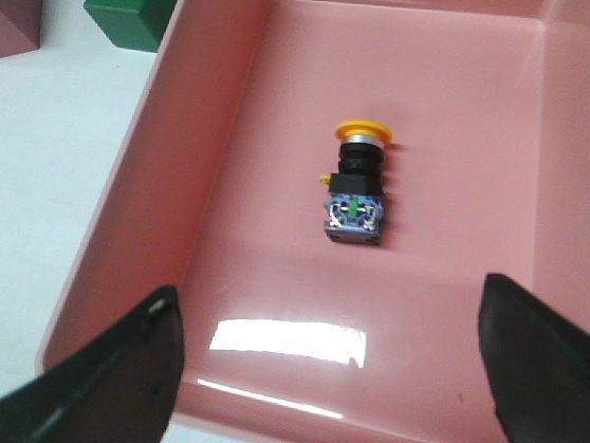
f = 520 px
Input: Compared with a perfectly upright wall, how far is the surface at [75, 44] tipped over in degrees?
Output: 90 deg
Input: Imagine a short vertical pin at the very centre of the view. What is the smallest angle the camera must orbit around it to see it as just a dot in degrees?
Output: 21 deg
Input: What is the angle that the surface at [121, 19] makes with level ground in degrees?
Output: 89 deg
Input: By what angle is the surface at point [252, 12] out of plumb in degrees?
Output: 3 deg
